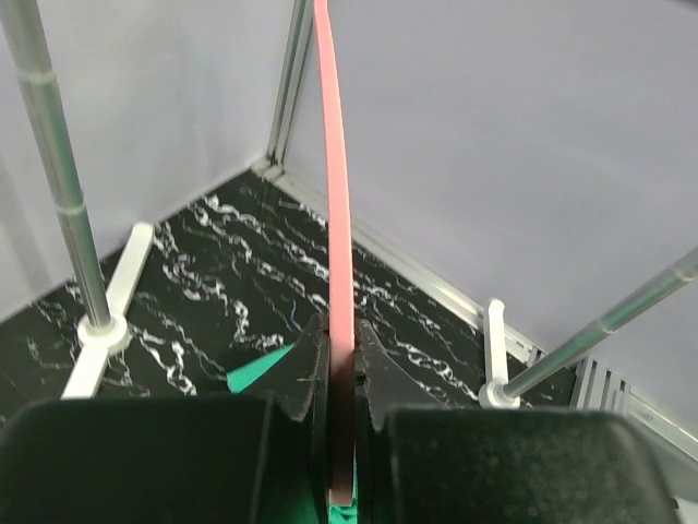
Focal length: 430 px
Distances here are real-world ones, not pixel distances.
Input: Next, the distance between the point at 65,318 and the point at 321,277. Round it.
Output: Going straight from the point at 65,318 to the point at 321,277 covers 37 centimeters.
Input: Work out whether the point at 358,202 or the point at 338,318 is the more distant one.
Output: As for the point at 358,202 and the point at 338,318, the farther away is the point at 358,202.
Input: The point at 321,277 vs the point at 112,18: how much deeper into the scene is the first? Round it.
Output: Subtracting the depth of the point at 112,18 from that of the point at 321,277 gives 29 centimeters.
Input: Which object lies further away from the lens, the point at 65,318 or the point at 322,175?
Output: Looking at the point at 65,318 and the point at 322,175, the one further back is the point at 322,175.
